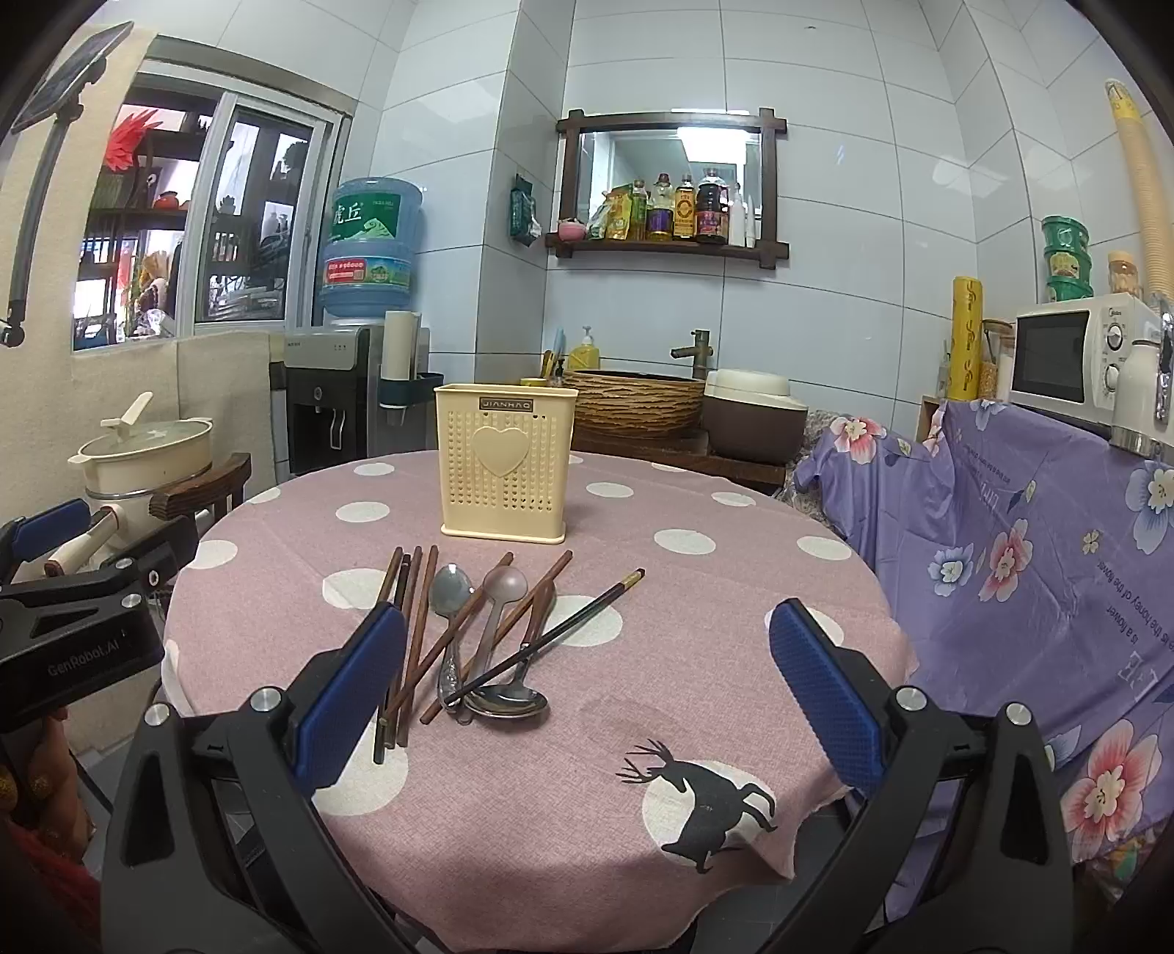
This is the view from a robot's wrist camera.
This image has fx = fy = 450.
1. If the photo were a map with north at the top, would the larger steel spoon at [507, 701] be south of the white wall tiles at [844, 221]?
Yes.
2. Does the white wall tiles at [844, 221] fall short of being as close to the camera as the larger steel spoon at [507, 701]?
Yes.
3. If a push sent the larger steel spoon at [507, 701] sliding toward the white wall tiles at [844, 221], which direction would it head from the camera's viewpoint, right or left?
Right.
4. Which way should I push the larger steel spoon at [507, 701] to get it closer to the white wall tiles at [844, 221]: right or left, from the camera's view?
Right.
